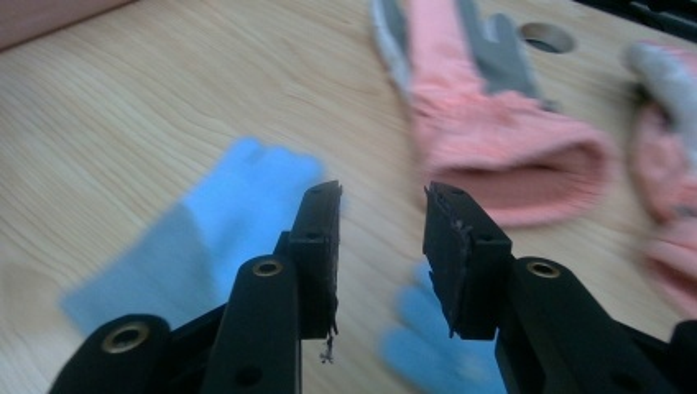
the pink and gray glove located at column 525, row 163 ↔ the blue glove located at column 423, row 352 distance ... 0.10 m
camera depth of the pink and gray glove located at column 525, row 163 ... 0.18 m
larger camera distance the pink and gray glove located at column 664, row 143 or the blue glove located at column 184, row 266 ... the pink and gray glove
